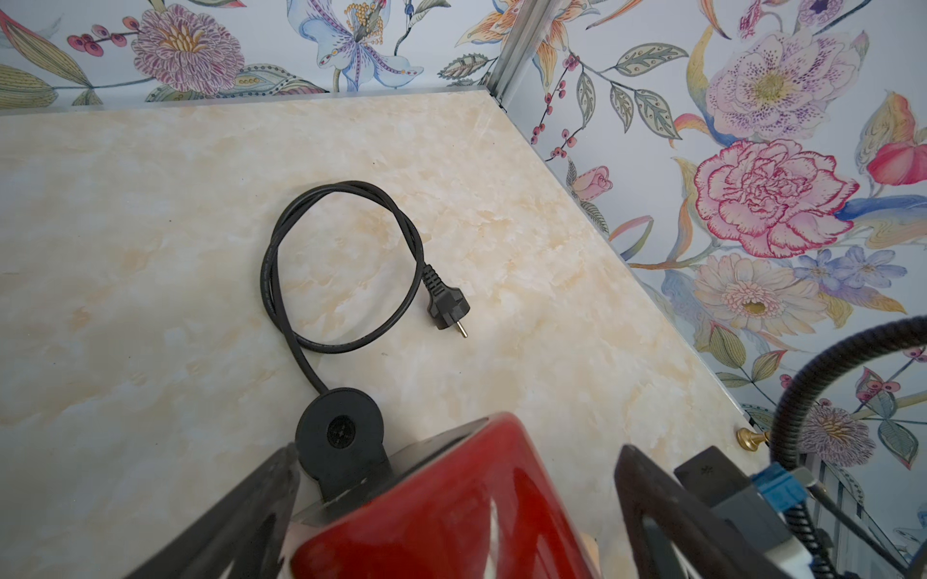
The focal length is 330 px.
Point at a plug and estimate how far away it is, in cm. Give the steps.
Position in the image: (446, 311)
Edge pixels: (424, 268), (466, 337)
Size in the image = √((466 - 424)² + (337 - 268)²) = 81 px
True size ≈ 7.7 cm
Depth = focal length · true size / size in the image = 330 · 7.7 / 81 = 31.4 cm
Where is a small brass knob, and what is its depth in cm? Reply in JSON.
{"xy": [748, 438], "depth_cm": 39.8}
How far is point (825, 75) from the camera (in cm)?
34.0
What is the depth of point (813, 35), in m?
0.338
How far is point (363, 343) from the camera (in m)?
0.276
